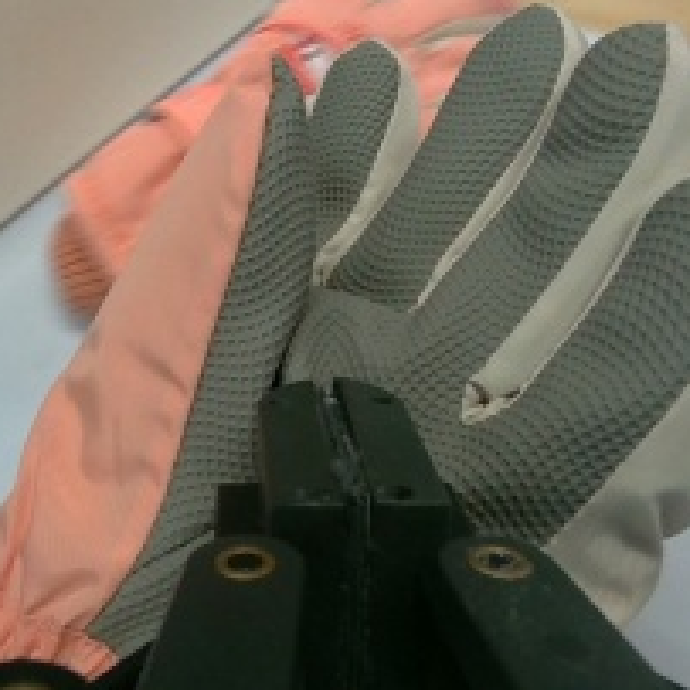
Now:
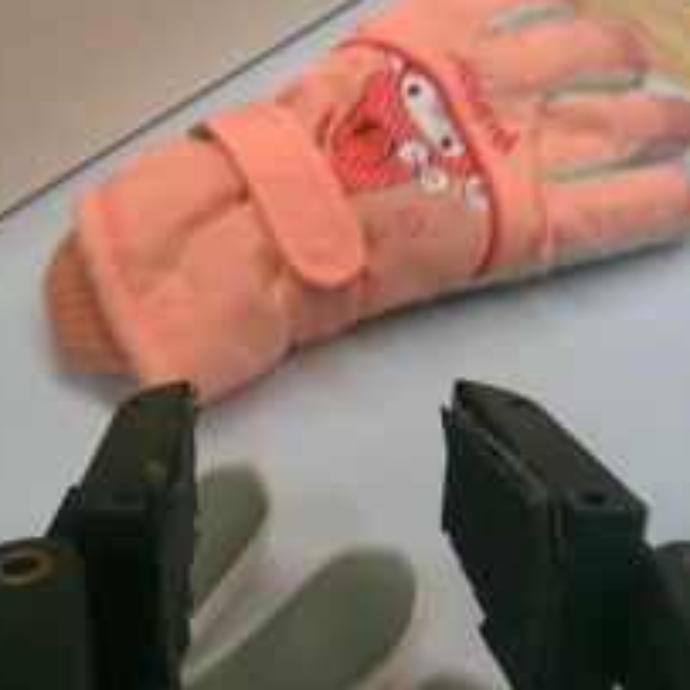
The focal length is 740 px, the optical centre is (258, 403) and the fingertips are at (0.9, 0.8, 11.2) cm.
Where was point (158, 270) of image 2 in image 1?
[132, 220]
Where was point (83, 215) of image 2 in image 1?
[74, 194]
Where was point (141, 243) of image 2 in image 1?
[117, 199]
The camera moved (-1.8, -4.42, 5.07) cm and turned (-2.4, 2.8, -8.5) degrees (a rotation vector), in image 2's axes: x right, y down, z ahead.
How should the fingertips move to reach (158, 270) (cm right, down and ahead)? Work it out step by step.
Match in image 1: (132, 220)
Lens distortion: small
With the camera's turn undone = (132, 220) rotated by (2.4, -2.8, 8.5) degrees = (124, 165)
Shift in y = 165 − 270 = -105 px
Pixels from centre = 165 − 403 = -238 px
Depth = (focal length × move down − pixels from centre × move ahead) ÷ shift = (740 × (-4.42) − (-238) × 5.07) ÷ (-105) = (-3270.8 − (-1206.66)) ÷ (-105) = -2064.14 ÷ (-105) = 19.7 cm
Right of the camera = (x − centre x) × depth ÷ focal length = (158 − 258) × 19.7 ÷ 740 = -2.7 cm
Down from the camera = (y − centre y) × depth ÷ focal length = (270 − 403) × 19.7 ÷ 740 = -3.5 cm
From the fingertips = (right, down, depth) − fingertips = (-2.7, -3.5, 19.7) − (0.9, 0.8, 11.2) = (-3.6, -4.3, 8.5) cm
Would closing now pinch that exact spot? no
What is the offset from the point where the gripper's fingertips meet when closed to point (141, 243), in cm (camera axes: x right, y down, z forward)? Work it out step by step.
Match in image 1: (117, 199)
Lens distortion: small
With the camera's turn undone = (117, 199) rotated by (2.4, -2.8, 8.5) degrees = (112, 141)
Shift in y = 141 − 243 = -102 px
Pixels from centre = 141 − 403 = -262 px
Depth = (focal length × move down − pixels from centre × move ahead) ÷ shift = (740 × (-4.42) − (-262) × 5.07) ÷ (-102) = (-3270.8 − (-1328.34)) ÷ (-102) = -1942.46 ÷ (-102) = 19.0 cm
Right of the camera = (x − centre x) × depth ÷ focal length = (141 − 258) × 19.0 ÷ 740 = -3.0 cm
Down from the camera = (y − centre y) × depth ÷ focal length = (243 − 403) × 19.0 ÷ 740 = -4.1 cm
From the fingertips = (right, down, depth) − fingertips = (-3.0, -4.1, 19.0) − (0.9, 0.8, 11.2) = (-3.9, -4.9, 7.8) cm
Would closing now pinch that exact spot? no
